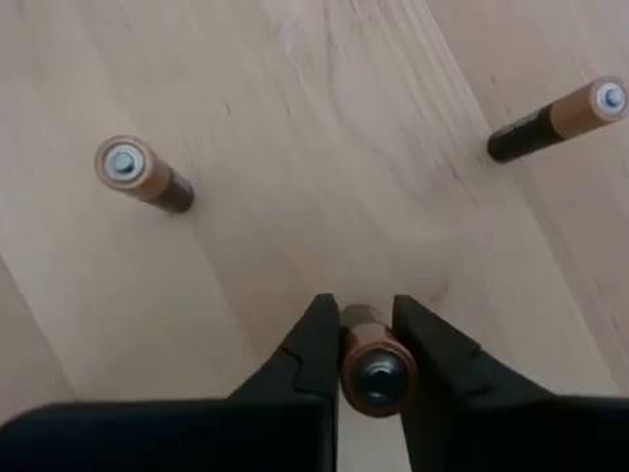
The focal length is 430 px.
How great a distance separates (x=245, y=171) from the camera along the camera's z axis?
4.67 inches

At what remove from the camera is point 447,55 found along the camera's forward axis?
0.125 meters

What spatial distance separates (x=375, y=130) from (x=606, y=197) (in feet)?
0.247

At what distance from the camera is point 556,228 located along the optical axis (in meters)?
0.126

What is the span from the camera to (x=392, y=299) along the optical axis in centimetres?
12.1

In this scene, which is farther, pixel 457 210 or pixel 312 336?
pixel 457 210

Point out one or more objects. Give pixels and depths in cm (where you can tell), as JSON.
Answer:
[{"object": "copper-coloured top band", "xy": [374, 371]}, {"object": "pale wooden counter", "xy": [338, 157], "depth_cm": 12.1}]

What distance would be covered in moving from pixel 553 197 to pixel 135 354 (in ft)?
0.422

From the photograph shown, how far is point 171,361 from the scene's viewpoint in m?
0.115

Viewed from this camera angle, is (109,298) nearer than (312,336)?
No

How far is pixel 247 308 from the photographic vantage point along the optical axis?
0.386ft

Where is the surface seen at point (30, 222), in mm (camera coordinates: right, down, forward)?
(-74, -4, 113)

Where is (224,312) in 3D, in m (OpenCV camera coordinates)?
(-0.024, 0.021, 0.117)

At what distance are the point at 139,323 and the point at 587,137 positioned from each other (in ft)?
0.468

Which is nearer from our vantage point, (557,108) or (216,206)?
(557,108)

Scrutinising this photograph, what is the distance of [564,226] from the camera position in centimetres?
12.7

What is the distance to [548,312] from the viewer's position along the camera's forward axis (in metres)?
0.125

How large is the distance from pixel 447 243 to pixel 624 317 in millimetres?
62
